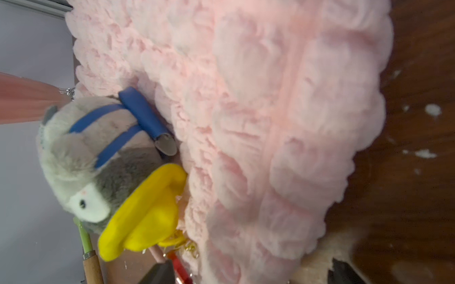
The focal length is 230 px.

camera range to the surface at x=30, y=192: 630mm.
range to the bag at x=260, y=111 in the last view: 76mm.
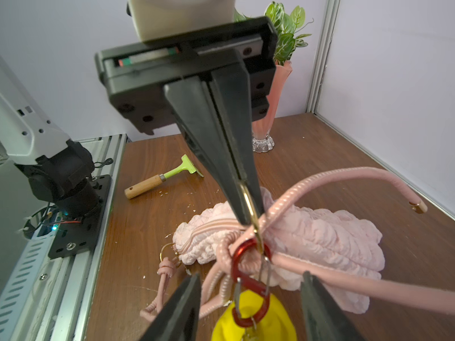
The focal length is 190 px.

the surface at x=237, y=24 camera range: 128mm.
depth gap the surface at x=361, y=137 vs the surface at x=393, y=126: 101mm.
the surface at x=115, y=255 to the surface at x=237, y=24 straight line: 401mm.
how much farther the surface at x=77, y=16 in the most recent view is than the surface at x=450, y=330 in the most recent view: 265mm.
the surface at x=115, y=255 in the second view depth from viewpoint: 370mm.
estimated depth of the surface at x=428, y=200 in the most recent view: 441mm.
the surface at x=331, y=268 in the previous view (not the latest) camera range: 102mm.
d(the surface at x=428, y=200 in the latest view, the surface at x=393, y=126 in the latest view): 194mm.
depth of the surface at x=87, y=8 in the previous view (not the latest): 160mm.
